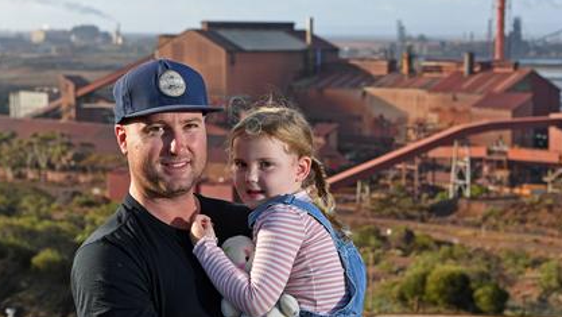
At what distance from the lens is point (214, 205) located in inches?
144

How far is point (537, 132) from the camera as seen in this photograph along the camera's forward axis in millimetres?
47969

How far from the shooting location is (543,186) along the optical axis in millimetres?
39936

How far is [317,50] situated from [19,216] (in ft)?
108

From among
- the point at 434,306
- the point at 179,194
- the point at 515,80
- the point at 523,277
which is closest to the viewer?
the point at 179,194

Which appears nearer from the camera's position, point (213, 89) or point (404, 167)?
point (404, 167)

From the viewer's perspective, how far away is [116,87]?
11.2ft

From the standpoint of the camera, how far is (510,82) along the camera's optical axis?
50.0 metres

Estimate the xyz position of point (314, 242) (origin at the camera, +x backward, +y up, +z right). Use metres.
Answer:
(-3.34, -0.27, 0.11)

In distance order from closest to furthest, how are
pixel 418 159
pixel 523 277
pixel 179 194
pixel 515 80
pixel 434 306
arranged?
1. pixel 179 194
2. pixel 434 306
3. pixel 523 277
4. pixel 418 159
5. pixel 515 80

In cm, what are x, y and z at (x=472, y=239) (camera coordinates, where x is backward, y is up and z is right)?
(-3163, -251, 594)

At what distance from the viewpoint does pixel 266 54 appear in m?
58.8

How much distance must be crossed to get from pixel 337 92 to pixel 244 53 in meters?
5.72

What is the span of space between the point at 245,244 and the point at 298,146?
40cm

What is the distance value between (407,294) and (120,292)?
19139 mm

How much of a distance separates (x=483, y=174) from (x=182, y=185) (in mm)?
40408

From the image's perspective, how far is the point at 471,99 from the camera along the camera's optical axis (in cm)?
4999

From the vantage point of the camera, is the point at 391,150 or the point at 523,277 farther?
the point at 391,150

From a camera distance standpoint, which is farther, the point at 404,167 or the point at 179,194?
the point at 404,167

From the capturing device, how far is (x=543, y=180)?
42.0 m

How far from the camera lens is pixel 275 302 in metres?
3.21

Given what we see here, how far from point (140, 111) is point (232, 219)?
59 centimetres

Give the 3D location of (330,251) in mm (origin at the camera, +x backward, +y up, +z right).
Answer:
(-3356, -305, 164)
